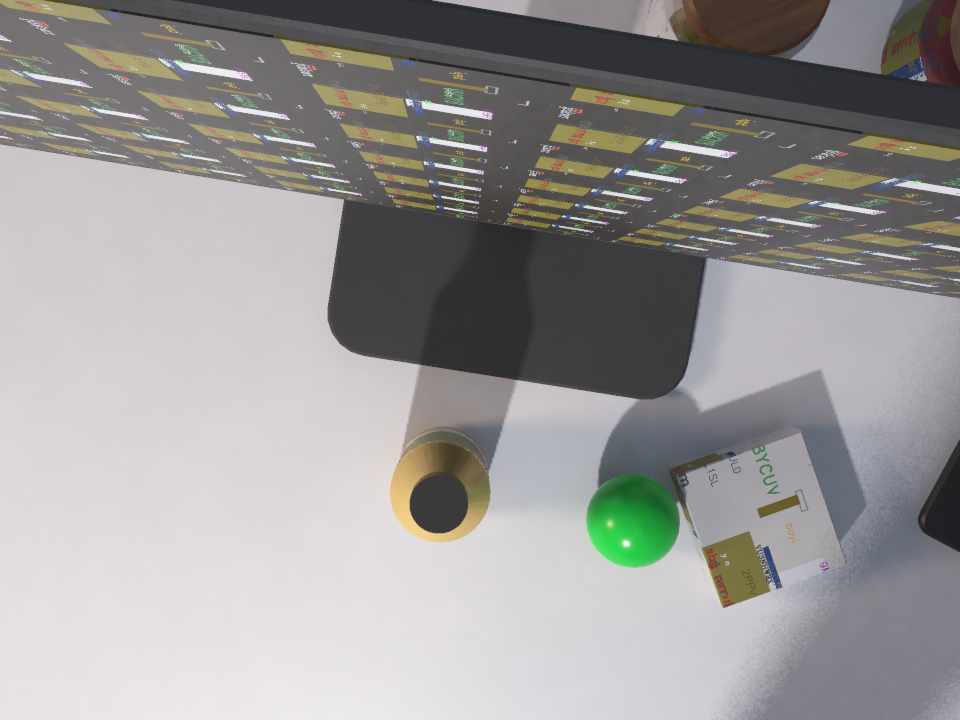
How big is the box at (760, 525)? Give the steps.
Real size ≈ 8.8 cm
Opposite edges: (732, 445), (782, 586)
Size in the image = √((782 - 732)² + (586 - 445)²) = 150 px
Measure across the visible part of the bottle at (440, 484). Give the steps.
Real size ≈ 5.3 cm
Opposite edges: (391, 484), (489, 484)
Size in the image = 489 - 391 = 98 px
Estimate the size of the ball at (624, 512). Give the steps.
Real size ≈ 5.3 cm
Opposite edges: (600, 488), (666, 554)
Size in the image = √((666 - 600)² + (554 - 488)²) = 93 px
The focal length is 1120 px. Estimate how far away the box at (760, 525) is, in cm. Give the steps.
Distance = focal length · real size / size in the image = 1120 · 8.8 / 150 = 65.7 cm
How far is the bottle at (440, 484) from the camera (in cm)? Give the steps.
Distance = focal length · real size / size in the image = 1120 · 5.3 / 98 = 60.6 cm
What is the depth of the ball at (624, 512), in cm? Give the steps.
Distance = focal length · real size / size in the image = 1120 · 5.3 / 93 = 63.8 cm
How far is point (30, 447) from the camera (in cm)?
68.2
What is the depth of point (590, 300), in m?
0.672
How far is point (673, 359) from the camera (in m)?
0.675
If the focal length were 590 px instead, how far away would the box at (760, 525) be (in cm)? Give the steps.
Distance = focal length · real size / size in the image = 590 · 8.8 / 150 = 34.6 cm
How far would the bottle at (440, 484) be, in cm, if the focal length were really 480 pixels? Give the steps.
Distance = focal length · real size / size in the image = 480 · 5.3 / 98 = 26.0 cm
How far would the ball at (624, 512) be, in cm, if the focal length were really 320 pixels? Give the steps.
Distance = focal length · real size / size in the image = 320 · 5.3 / 93 = 18.2 cm
